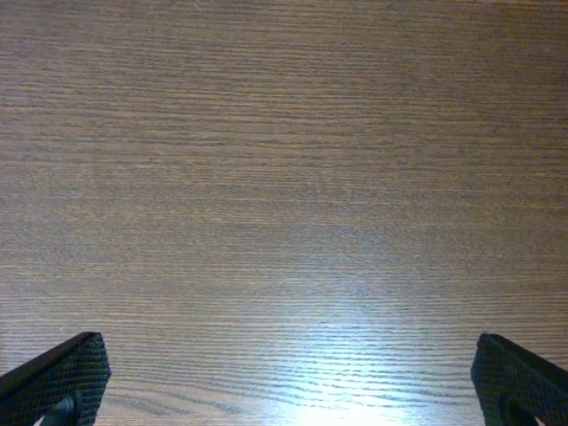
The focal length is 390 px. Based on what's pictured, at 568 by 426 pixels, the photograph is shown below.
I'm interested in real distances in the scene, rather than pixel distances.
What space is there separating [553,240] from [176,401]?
0.282 m

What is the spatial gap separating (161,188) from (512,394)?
212mm

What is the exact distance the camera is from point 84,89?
231 mm

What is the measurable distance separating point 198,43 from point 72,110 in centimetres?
8.6

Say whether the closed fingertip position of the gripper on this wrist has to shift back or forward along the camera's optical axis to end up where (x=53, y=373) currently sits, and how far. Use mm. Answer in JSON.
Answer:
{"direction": "back", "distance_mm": 20}

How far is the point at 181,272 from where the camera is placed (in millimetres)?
250

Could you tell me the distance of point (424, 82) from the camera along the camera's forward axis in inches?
9.52

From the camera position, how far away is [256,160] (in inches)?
9.55

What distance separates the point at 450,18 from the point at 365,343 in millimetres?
219

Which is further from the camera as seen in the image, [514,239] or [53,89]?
[514,239]

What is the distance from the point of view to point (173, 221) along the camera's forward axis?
24.5 cm

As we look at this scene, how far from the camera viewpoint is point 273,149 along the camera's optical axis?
0.242 metres

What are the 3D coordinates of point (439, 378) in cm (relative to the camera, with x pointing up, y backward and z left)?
(-11.8, -27.2, -11.1)

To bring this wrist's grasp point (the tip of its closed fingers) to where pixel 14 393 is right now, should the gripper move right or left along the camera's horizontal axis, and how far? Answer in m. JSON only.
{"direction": "left", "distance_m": 0.046}

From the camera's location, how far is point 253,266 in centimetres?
25.3

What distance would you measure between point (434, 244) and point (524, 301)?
8.0 centimetres

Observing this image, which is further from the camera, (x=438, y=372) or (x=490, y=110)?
(x=438, y=372)

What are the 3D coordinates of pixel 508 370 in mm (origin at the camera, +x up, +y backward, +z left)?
(-33, -80, -47)

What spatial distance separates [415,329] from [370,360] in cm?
3.8

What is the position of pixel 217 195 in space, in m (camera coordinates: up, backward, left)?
(0.011, -0.244, 0.042)

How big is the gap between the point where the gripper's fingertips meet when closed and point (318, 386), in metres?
0.194

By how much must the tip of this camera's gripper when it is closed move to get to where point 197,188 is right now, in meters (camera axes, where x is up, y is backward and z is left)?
(0.050, -0.148, 0.055)

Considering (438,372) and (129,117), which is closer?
(129,117)

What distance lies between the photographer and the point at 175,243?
24.7 cm

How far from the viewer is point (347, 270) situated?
25.6cm
